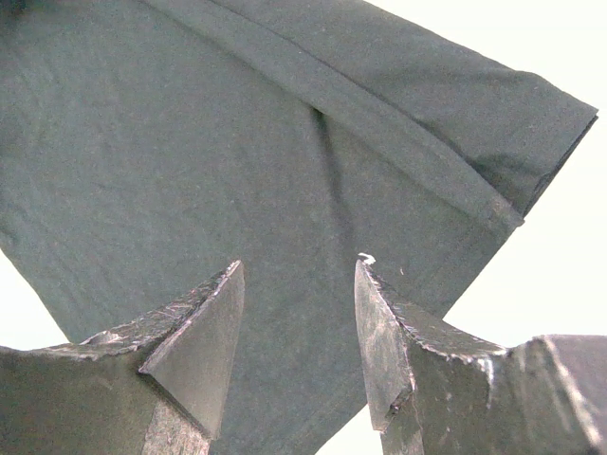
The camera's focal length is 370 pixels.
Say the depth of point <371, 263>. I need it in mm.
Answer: Approx. 263 millimetres
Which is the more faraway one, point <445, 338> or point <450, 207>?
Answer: Point <450, 207>
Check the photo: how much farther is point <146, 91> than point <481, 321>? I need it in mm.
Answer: Approx. 106 millimetres
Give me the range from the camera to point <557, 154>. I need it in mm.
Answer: Approx. 216 millimetres
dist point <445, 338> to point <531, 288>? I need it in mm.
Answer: Approx. 189 millimetres
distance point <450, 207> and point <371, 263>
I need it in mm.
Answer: Approx. 66 millimetres
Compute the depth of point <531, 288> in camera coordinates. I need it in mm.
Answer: Approx. 229 millimetres
